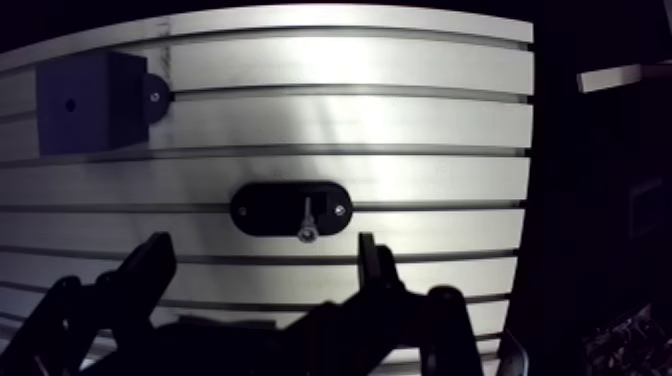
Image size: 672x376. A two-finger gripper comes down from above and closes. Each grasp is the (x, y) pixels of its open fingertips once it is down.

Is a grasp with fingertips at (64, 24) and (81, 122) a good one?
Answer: No

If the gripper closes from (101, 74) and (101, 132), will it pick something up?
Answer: No

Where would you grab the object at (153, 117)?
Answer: [[100, 49], [104, 158]]

